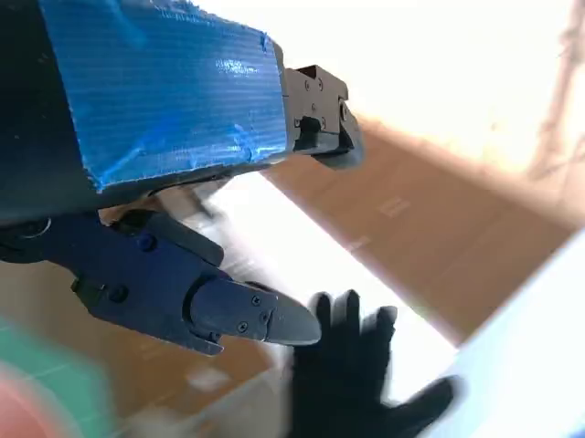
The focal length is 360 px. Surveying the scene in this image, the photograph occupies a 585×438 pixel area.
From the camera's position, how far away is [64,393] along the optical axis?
0.477 metres
